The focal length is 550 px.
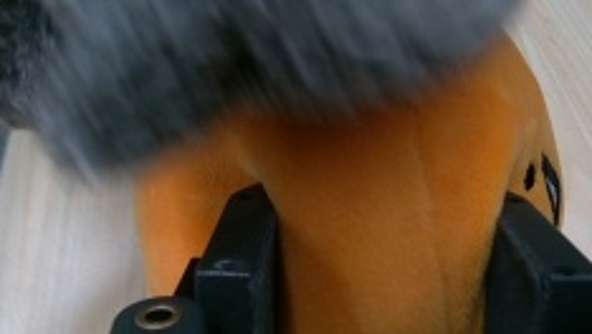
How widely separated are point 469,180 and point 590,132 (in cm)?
21.8

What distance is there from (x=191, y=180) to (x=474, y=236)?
0.171ft

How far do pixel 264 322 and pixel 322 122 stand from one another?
0.098 ft

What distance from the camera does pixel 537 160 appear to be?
0.113 metres

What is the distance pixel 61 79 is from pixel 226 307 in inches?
1.35

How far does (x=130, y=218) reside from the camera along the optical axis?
0.709ft

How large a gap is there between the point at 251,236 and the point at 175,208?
0.034 metres

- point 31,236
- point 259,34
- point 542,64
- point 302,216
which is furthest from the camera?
point 542,64

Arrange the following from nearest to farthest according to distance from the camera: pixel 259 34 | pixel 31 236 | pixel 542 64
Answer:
pixel 259 34 → pixel 31 236 → pixel 542 64

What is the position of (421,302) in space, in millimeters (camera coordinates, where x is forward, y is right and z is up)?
(84, 20, -21)

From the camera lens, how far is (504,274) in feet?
0.266

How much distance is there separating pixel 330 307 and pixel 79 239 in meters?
0.149

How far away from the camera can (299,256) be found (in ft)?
0.285

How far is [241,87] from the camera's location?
0.070 meters

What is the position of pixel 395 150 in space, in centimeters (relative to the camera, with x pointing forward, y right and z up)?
(8.2, 1.5, 0.2)

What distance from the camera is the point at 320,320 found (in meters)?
0.088

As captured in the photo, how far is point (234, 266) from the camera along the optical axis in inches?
2.83

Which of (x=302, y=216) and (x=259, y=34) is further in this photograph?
(x=302, y=216)

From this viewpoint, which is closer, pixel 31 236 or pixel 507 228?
pixel 507 228

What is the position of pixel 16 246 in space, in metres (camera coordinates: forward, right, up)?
(0.205, -0.102, -0.029)

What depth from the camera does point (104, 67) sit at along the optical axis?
0.210ft

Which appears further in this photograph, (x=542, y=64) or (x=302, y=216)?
(x=542, y=64)

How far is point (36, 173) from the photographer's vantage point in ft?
0.743
